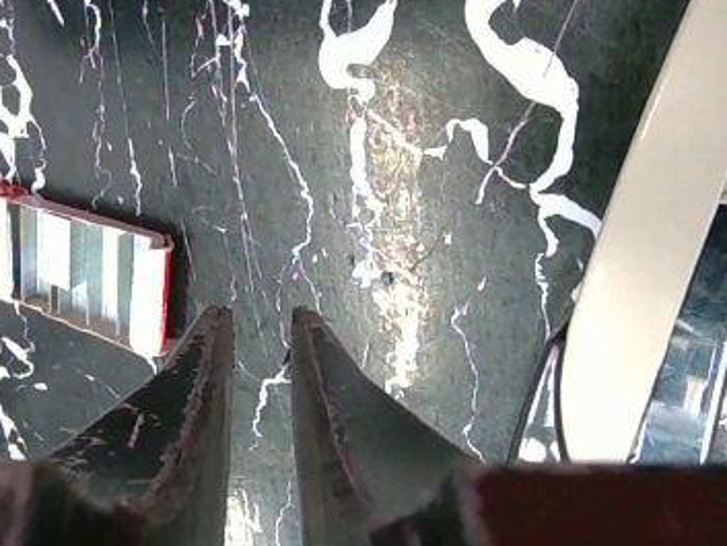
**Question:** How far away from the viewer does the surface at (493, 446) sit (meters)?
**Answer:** around 0.229 m

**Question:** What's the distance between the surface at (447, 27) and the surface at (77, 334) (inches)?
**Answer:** around 6.7 in

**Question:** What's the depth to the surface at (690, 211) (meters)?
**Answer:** around 0.162 m

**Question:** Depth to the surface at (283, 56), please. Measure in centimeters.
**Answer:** around 21.3 cm

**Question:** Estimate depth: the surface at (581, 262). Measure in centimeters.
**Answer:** around 20.2 cm

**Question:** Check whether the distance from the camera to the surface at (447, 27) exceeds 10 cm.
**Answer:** yes

